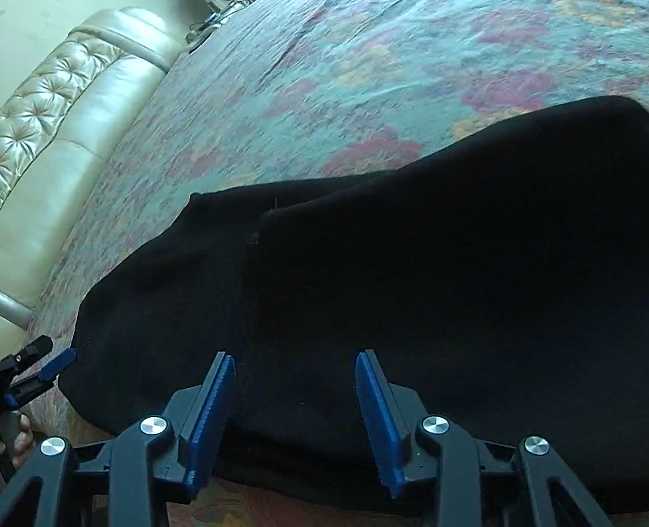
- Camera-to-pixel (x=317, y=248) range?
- 18.5 cm
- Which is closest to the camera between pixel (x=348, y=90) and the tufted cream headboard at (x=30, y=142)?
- pixel (x=348, y=90)
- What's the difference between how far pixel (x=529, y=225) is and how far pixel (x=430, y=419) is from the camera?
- 5.1 cm
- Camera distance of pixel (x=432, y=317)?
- 14.9 cm
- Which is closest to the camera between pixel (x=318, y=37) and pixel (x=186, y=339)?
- pixel (x=186, y=339)
